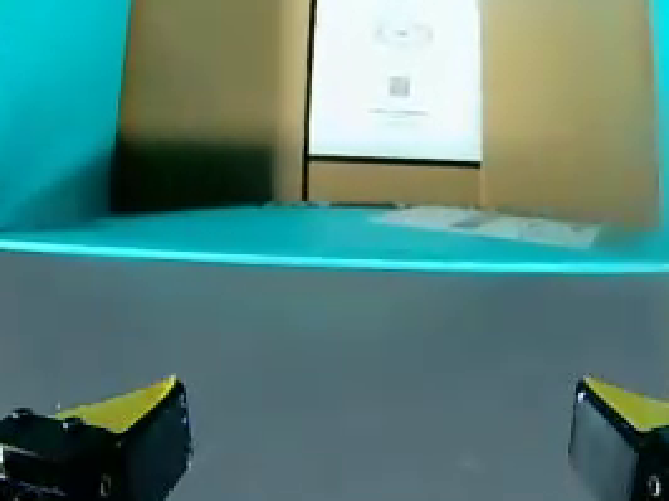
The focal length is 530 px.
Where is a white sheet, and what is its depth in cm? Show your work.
Location: (393, 51)
Endpoints: (312, 44), (478, 50)
Span in pixels = √((478 − 312)² + (50 − 44)²) = 166 px
Physical span ≈ 11.2 cm
Distance = focal length × physical span / span in pixels = 530 × 11.2 / 166 = 35.8 cm
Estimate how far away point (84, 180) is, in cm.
29.7
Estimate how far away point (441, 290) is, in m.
0.351
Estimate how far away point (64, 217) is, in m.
0.272
